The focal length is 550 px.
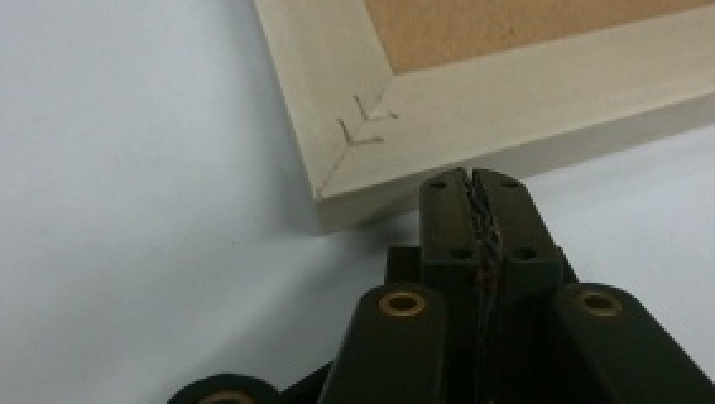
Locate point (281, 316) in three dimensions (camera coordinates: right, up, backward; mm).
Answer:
(-15, -23, -114)

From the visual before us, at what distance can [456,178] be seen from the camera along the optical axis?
9.8 centimetres

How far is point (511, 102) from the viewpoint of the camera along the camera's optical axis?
0.11 m

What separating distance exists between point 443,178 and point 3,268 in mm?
90

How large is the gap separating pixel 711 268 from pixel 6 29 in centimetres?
17.7

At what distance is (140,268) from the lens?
11.8cm

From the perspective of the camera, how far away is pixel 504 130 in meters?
0.10

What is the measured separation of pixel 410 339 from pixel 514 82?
0.07 meters

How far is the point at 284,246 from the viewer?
0.392 feet

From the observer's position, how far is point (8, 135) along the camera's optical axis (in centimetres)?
13.0

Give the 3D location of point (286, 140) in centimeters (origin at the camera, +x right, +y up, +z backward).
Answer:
(-1.6, 1.4, -13.0)

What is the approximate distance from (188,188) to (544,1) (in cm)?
9.9

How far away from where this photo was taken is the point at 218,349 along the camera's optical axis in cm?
11.1

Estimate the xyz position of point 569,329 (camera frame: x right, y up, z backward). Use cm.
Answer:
(2.6, -1.5, -6.4)

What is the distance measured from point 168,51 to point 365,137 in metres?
0.07

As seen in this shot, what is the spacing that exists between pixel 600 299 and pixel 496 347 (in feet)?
0.05

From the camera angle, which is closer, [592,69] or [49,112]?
[592,69]

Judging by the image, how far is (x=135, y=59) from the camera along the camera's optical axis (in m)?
0.14

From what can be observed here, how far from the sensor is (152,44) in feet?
0.46
